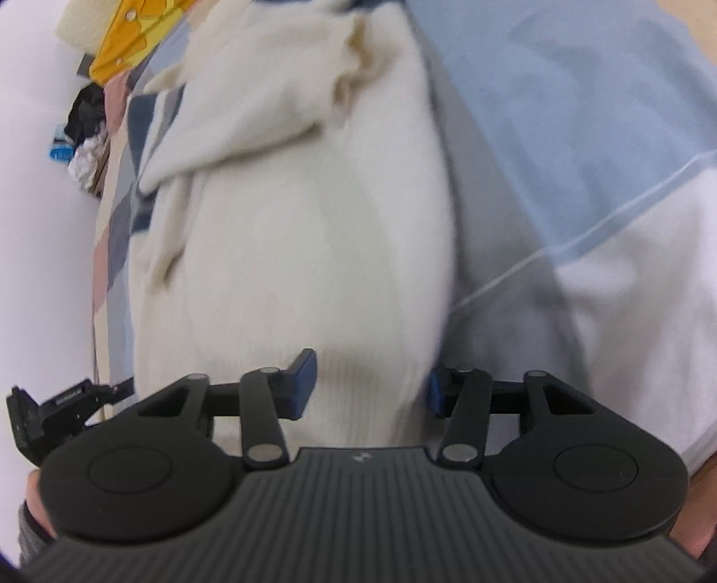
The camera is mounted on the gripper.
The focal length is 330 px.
What's the z-distance of the spot at pixel (219,143) from the camera, in millimeters? A rough figure will do. Don't use digits.
Two hundred twelve millimetres.

Tell me if the yellow cushion seen at (130,40) is beyond 2000 millimetres from the camera. Reply YES or NO.
NO.

What depth would a depth sensor at the camera report for the spot at pixel (101,158), in millimeters? A rough figure will do. Don't use digits.
Nine hundred seventy-nine millimetres.

How far are the spot at pixel (614,246) and the yellow cushion seen at (130,40) from each other, in millimeters? A rough figure will do. Don't use digits.
One thousand three hundred twenty-three millimetres.

Please tell me the depth of the spot at pixel (391,531) as seen from the camera. Measure in millimeters. A rough figure will do. Don't use digits.
Thirty-eight millimetres.

Which of the spot at pixel (278,438) and the spot at pixel (550,498) is the camera farther from?
The spot at pixel (278,438).

From the viewpoint of this shot, is the spot at pixel (614,246) under 190 millimetres away? Reply YES or NO.
YES.

What's the range from the camera to the spot at pixel (428,92), in millimeters? A rough figure will do. Don't use digits.
One hundred sixty-six millimetres.

